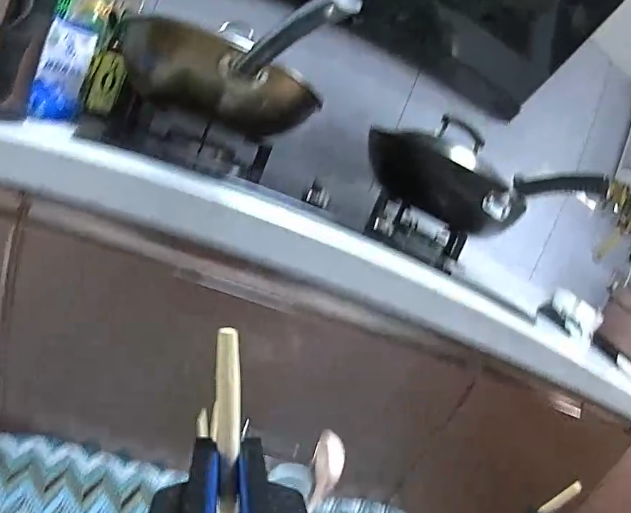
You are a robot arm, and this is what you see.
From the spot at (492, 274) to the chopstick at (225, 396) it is one thousand one hundred eighty-seven millimetres.
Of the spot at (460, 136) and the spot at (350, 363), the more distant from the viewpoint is the spot at (460, 136).
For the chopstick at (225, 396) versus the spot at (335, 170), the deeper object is the spot at (335, 170).
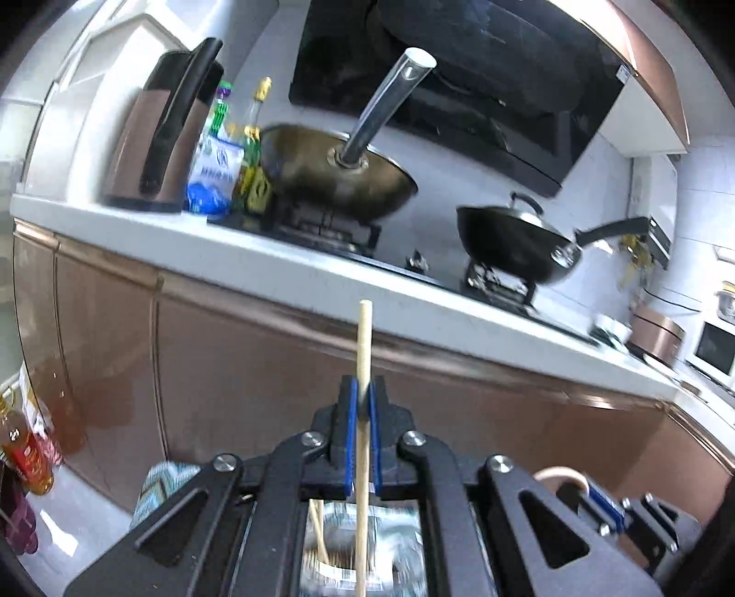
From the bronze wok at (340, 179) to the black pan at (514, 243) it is three hundred forty-six millimetres.
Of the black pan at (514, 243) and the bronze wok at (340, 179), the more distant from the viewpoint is the black pan.
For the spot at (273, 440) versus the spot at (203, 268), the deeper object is the spot at (273, 440).
